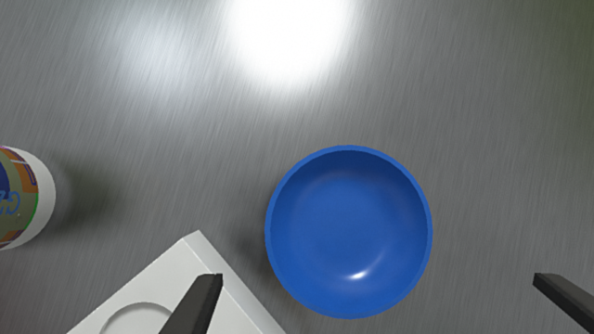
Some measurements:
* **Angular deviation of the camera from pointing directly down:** 8°
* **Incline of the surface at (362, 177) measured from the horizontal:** 38°
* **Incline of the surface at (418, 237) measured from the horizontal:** 59°
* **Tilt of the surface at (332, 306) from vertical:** 29°
